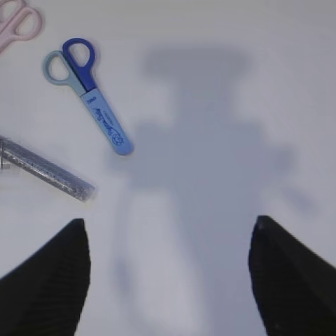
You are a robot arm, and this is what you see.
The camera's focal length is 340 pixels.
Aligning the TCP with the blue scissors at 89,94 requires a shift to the left.
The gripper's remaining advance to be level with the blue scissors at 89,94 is 21.7 centimetres.
